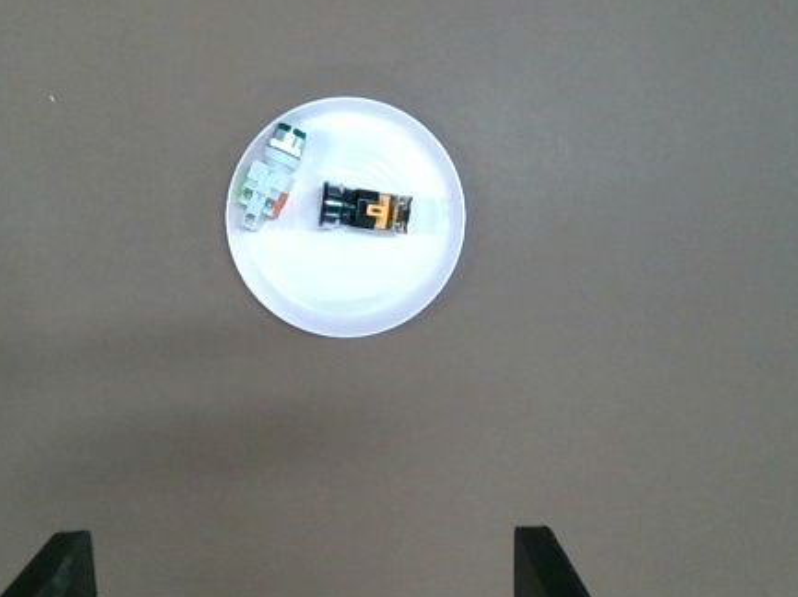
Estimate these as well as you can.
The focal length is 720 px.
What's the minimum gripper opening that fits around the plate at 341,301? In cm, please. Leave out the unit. 18.5
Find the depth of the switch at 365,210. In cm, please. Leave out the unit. 52.8
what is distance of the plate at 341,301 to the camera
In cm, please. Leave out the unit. 57.0
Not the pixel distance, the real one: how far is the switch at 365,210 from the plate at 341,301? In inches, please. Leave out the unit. 3.2
